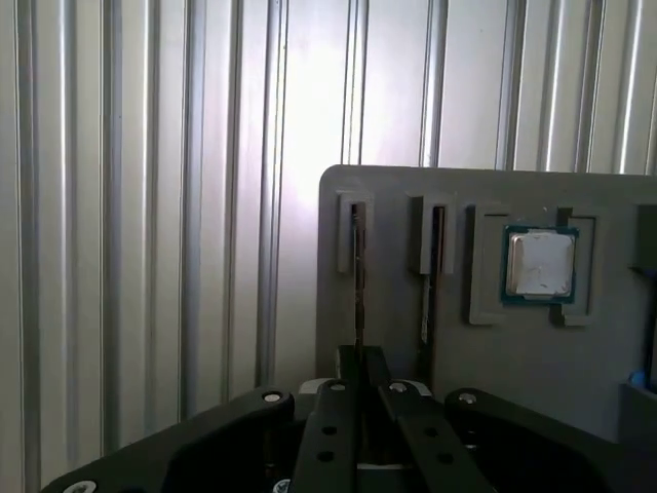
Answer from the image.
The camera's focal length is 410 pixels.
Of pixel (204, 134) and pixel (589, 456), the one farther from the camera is pixel (204, 134).
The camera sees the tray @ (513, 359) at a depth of 20 centimeters.
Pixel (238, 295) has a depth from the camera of 21 centimeters.
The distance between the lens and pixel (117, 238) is 20 centimeters.
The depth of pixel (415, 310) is 20 centimeters.
